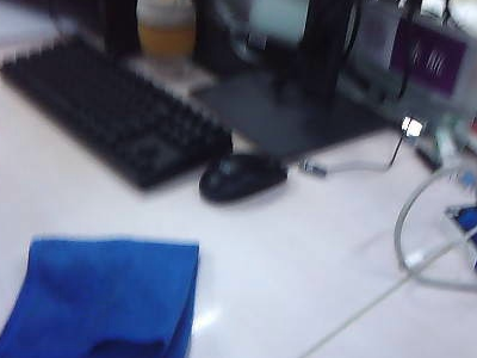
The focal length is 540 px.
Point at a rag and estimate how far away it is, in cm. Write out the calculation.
Location: (99, 310)
Edges: (8, 317), (192, 320)
Apparent size = √((192 - 8)² + (320 - 317)²) = 184 px
Physical size ≈ 14.9 cm
Distance from the camera = focal length · physical size / apparent size = 540 · 14.9 / 184 = 43.7 cm
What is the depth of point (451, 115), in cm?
75.5
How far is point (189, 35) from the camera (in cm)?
82.2
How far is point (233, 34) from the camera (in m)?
0.992
